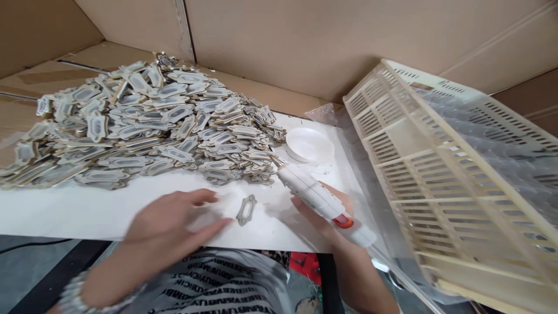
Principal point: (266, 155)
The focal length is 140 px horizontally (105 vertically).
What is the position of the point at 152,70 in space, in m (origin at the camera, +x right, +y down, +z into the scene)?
(-0.172, -0.171, 0.207)

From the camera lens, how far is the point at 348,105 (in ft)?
1.35

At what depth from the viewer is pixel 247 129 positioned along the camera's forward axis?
250 millimetres

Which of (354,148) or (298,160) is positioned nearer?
(298,160)

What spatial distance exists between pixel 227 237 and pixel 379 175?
0.32m

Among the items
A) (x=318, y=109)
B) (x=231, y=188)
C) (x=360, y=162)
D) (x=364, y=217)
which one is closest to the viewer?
(x=231, y=188)

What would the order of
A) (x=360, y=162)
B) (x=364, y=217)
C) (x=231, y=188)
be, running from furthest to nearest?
1. (x=360, y=162)
2. (x=364, y=217)
3. (x=231, y=188)

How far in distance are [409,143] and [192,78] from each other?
0.41m

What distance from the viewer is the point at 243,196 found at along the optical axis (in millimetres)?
245

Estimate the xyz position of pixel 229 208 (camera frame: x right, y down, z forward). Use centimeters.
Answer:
(-6.1, 11.7, 22.8)

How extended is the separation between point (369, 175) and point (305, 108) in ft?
1.19

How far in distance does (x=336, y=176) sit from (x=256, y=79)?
48.2 cm

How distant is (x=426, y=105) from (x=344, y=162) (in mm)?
197

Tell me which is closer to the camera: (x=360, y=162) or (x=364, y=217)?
(x=364, y=217)

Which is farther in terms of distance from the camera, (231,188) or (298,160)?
(298,160)

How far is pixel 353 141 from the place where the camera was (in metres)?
0.41

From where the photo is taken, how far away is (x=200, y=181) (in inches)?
9.40

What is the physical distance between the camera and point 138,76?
0.677 ft

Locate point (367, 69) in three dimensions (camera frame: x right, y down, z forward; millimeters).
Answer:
(299, -338, 403)

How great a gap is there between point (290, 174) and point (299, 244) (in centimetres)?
19.2

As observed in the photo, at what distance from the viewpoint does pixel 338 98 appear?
0.50m

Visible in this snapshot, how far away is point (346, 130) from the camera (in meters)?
0.43

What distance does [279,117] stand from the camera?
1.302 ft
